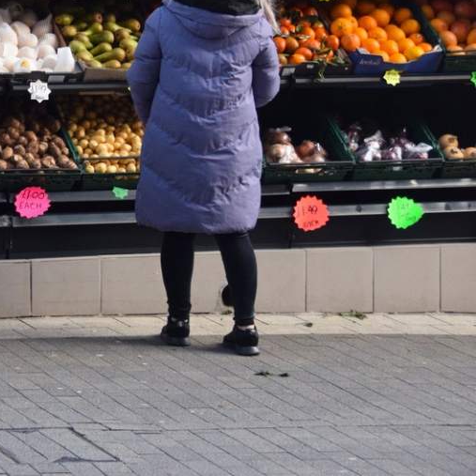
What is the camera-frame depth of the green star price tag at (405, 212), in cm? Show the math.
Opposite edges: (386, 212), (424, 212)
Real size across the view ≈ 19.8 cm
Size in the image = 424 - 386 = 38 px
Focal length ≈ 3110 px
Distance from the camera = focal length · real size / size in the image = 3110 · 19.8 / 38 = 1620.5 cm
